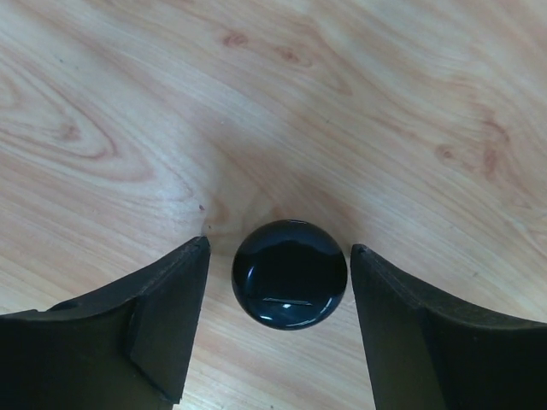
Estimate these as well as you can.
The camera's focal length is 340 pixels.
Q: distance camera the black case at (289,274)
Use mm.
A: 135 mm.
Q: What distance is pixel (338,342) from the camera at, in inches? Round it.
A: 7 in.
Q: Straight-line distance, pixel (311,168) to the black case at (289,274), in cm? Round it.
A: 5 cm.
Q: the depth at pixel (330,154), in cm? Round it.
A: 14 cm.
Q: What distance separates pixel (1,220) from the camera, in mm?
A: 151 mm.
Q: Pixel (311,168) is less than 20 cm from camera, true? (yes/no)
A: Yes.
